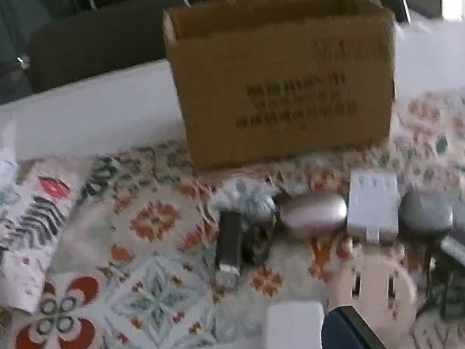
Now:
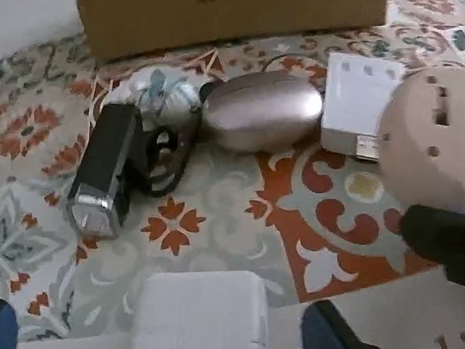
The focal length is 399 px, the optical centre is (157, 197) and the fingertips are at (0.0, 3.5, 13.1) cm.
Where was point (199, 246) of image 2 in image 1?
[283, 292]
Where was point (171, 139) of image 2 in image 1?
[261, 232]
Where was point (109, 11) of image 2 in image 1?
[208, 138]
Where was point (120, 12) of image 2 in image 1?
[216, 139]
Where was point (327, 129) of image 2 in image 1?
[350, 224]
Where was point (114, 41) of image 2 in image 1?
[209, 157]
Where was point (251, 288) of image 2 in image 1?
[318, 309]
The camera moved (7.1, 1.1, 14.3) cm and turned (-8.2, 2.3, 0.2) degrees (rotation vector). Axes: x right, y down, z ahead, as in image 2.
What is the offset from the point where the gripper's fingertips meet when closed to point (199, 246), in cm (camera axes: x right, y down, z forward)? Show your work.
Same point in image 1: (283, 292)
Lens distortion: too large to triangulate
Estimated depth ≈ 17.2 cm
Right of the camera = (x − centre x) × depth ÷ focal length = (199 − 157) × 17.2 ÷ 399 = 1.8 cm
Down from the camera = (y − centre y) × depth ÷ focal length = (246 − 197) × 17.2 ÷ 399 = 2.1 cm
From the fingertips = (right, down, depth) − fingertips = (1.8, 2.1, 17.2) − (0.0, 3.5, 13.1) = (1.8, -1.4, 4.1) cm
Would closing now pinch that exact spot? no
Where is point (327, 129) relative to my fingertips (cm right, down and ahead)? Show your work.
Same point in image 1: (350, 224)
Lens distortion: too large to triangulate
Estimated depth ≈ 17.8 cm
Right of the camera ≈ 8.2 cm
Down from the camera ≈ -3.2 cm
From the fingertips = (right, down, depth) − fingertips = (8.2, -3.2, 17.8) − (0.0, 3.5, 13.1) = (8.2, -6.7, 4.7) cm
Would closing now pinch that exact spot? no
